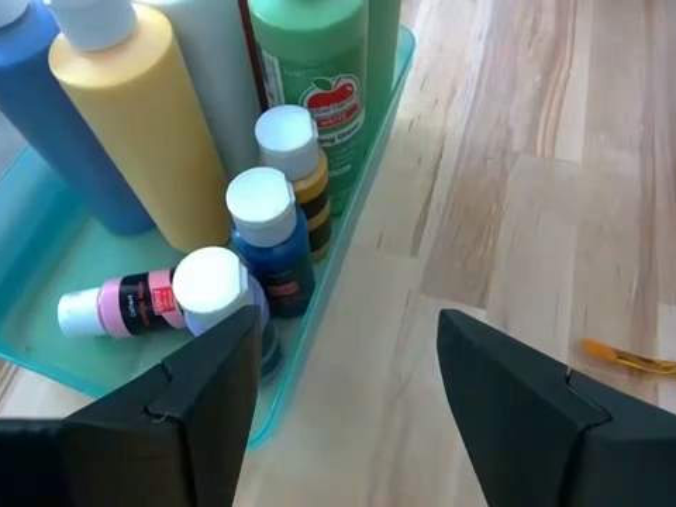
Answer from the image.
From where this photo was taken, how far away is pixel column 224, row 349? In mm, please. No need to be exact. Spell it out.
Answer: Eighty millimetres.
What distance separates pixel column 500, row 42 from the camera? In mm, please. No need to be exact. Spell it out.
Answer: Three hundred sixty-two millimetres.
Give me the depth of pixel column 286, row 110. In mm, please. No need to be exact. Spell it out.
Answer: One hundred ninety-eight millimetres.
If I drew a straight line from pixel column 240, row 148 to pixel column 286, row 110, how long would it be? In mm, please. No need to be exact. Spell it out.
Answer: Seventy-eight millimetres.
quick q: pixel column 240, row 148 farther from cam than pixel column 426, row 88?
Answer: No.
Give me the depth of pixel column 203, row 268. In mm, please. No need to be exact. Spell it out.
Answer: One hundred sixty-three millimetres.
How far from the camera would you say pixel column 28, row 306 is? In mm, please. No need to be exact. Spell it out.
Answer: Two hundred sixty-four millimetres.
dist pixel column 28, row 306 to pixel column 500, row 42? In mm, please. No need to be exact. Spell it out.
Answer: Three hundred eighty-two millimetres.
